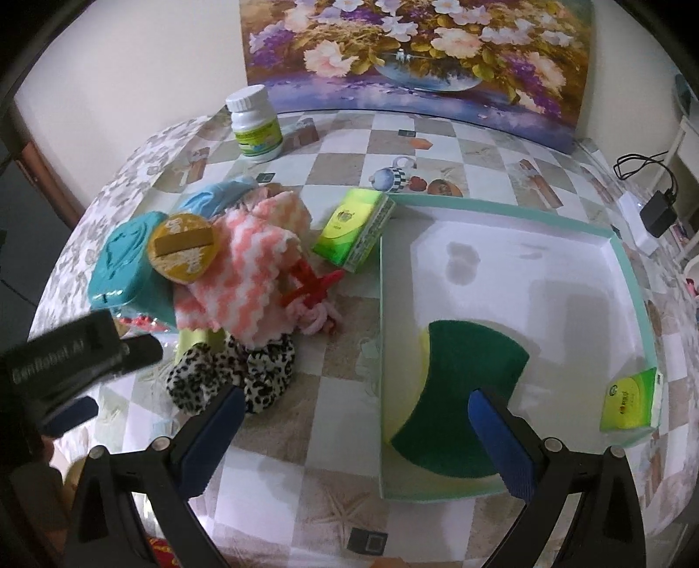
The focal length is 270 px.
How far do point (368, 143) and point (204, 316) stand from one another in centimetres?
28.8

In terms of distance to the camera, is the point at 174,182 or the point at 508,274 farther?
the point at 174,182

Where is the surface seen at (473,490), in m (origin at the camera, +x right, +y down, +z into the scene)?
(0.080, 0.121, 0.135)

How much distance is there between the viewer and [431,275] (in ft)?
0.703

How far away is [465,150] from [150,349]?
395 mm

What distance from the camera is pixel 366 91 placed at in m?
0.330

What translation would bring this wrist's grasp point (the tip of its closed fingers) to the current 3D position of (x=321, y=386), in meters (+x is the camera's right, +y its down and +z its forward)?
(-0.025, 0.020, 0.057)

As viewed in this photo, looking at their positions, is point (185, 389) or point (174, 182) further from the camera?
point (174, 182)

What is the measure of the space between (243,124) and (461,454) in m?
0.379

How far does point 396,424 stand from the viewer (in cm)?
16.8

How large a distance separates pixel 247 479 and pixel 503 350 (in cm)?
20.0

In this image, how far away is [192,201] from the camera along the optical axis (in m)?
0.213

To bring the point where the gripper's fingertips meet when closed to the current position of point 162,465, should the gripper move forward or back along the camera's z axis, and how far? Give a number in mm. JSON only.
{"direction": "back", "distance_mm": 77}

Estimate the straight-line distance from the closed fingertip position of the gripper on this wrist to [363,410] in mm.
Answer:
59

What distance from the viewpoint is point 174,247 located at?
14.4 centimetres

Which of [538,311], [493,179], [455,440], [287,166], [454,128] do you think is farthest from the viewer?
[454,128]

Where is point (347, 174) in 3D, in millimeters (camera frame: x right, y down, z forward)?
(-7, -153, 280)

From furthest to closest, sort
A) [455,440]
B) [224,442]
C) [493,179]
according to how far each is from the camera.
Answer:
[493,179], [455,440], [224,442]

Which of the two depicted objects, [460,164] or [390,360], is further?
[460,164]

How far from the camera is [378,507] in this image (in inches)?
5.67

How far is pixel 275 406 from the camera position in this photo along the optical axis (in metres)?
0.180

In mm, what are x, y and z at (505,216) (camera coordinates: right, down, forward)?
(148, -89, 223)

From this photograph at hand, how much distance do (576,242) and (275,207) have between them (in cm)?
31.9

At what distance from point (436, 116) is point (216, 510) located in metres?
0.564

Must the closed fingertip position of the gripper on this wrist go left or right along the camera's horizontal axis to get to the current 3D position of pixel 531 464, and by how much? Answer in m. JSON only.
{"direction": "right", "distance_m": 0.050}

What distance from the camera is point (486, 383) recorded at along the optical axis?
0.481 feet

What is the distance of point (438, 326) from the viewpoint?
0.545 feet
